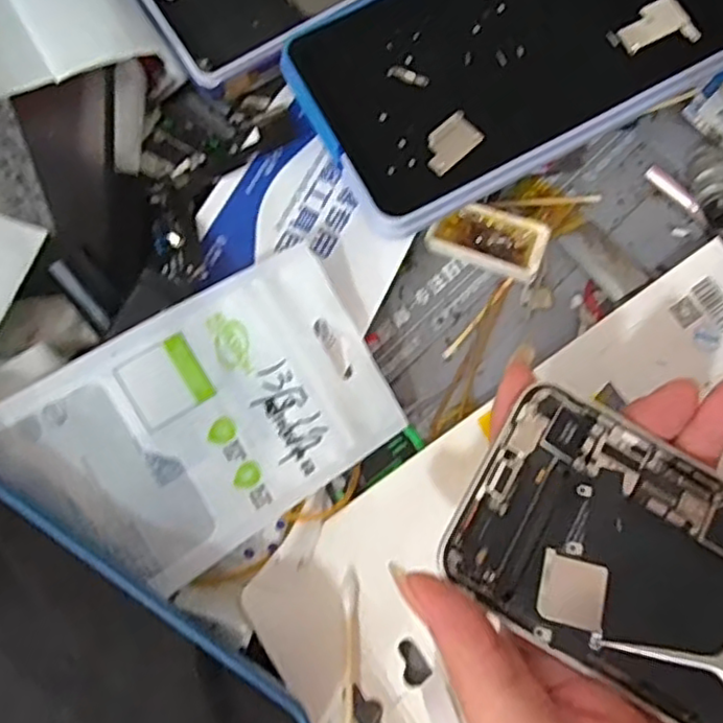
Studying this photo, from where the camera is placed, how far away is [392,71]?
27.3cm

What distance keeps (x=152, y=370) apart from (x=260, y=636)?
0.096 meters

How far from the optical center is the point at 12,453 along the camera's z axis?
9.02 inches

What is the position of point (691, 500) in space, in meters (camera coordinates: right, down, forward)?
(0.106, 0.044, 0.209)

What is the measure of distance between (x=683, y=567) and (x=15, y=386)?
225 millimetres

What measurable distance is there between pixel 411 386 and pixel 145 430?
0.102m

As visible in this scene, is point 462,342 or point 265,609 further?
point 462,342

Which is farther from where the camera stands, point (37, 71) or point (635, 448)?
point (37, 71)

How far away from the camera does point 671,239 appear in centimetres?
27.9

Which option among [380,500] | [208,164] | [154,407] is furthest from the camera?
[208,164]

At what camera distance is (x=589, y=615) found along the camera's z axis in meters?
0.160

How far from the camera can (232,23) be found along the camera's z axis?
28.6 centimetres

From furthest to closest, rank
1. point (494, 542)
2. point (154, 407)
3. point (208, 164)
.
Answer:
point (208, 164), point (154, 407), point (494, 542)

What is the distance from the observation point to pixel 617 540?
0.681ft

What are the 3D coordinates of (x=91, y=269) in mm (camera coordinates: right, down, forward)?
(-94, -33, 243)

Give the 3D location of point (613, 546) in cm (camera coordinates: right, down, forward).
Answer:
(7.9, 5.7, 20.7)

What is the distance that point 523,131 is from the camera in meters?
0.268

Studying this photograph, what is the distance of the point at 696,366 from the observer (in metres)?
0.255

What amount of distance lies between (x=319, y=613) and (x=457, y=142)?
18.7 centimetres

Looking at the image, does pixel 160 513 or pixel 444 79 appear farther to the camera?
pixel 444 79

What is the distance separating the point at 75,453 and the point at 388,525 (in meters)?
0.108

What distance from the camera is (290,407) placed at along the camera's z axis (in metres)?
0.245

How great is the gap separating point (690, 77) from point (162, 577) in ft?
0.974
